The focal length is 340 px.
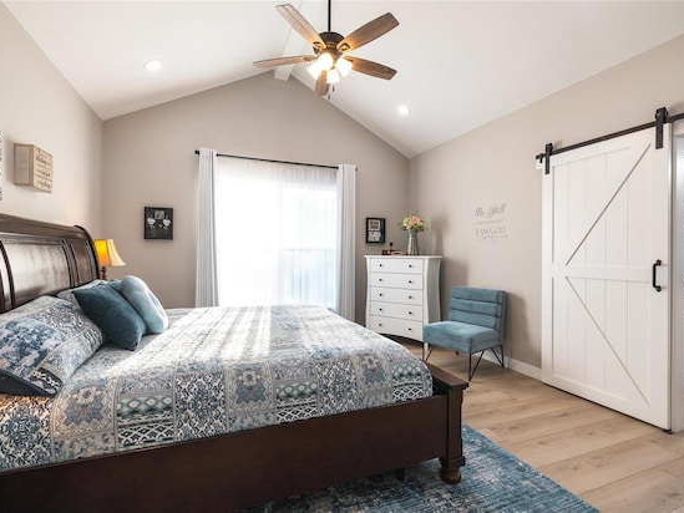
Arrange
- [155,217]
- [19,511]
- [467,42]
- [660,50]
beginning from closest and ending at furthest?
[19,511] → [660,50] → [467,42] → [155,217]

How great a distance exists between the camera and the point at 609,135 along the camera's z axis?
2.68m

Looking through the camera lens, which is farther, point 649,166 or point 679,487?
point 649,166

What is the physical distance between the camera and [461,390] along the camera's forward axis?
5.96 feet

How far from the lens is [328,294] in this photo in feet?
15.2

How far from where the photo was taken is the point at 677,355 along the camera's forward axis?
2357 millimetres

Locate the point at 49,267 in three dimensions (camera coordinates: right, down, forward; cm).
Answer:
(-188, 7, 209)

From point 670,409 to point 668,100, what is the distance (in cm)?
213

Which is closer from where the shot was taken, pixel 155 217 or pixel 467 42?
pixel 467 42

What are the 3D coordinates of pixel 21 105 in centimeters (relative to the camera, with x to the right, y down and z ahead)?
(-205, -97, 208)

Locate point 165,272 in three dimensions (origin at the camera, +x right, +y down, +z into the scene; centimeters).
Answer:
(-207, 18, 384)

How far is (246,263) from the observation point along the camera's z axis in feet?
13.7

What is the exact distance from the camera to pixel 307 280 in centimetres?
451

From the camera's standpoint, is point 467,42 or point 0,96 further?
point 467,42

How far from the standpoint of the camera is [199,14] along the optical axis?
8.55 ft

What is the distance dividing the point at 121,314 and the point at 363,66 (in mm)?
2208

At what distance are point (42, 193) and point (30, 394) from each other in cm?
179

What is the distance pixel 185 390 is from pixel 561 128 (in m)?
3.59

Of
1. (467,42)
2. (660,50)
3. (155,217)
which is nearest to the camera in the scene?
(660,50)

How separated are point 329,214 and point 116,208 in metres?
2.53

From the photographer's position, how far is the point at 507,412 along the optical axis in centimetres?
262

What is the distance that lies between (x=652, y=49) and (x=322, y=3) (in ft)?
8.47

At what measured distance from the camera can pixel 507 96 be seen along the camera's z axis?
3408 mm
